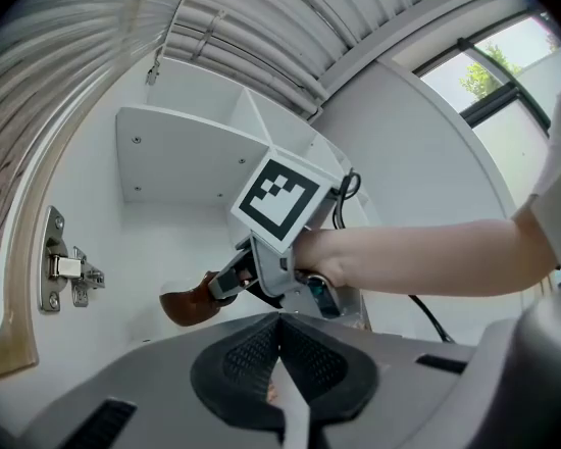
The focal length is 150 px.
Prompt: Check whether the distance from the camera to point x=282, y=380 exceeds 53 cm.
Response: no

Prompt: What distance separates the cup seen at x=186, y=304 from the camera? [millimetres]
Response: 170 mm

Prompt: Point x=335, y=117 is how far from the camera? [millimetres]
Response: 1243 mm

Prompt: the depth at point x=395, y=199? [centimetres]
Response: 90.3 cm

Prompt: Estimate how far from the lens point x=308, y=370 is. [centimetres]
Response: 6.6 cm

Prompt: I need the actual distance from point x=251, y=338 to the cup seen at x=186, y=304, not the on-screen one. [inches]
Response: 6.2 in

